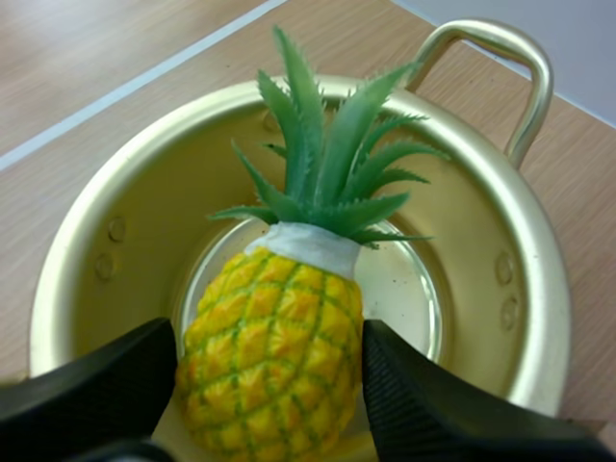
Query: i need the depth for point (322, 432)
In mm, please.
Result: 99 mm.
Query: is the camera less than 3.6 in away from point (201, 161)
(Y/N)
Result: N.
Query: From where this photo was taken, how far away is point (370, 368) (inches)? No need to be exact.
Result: 4 in.
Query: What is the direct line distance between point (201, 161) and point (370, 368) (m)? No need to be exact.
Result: 0.11 m.
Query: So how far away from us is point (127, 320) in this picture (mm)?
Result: 146 mm.
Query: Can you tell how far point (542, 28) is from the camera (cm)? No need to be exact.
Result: 22 cm.
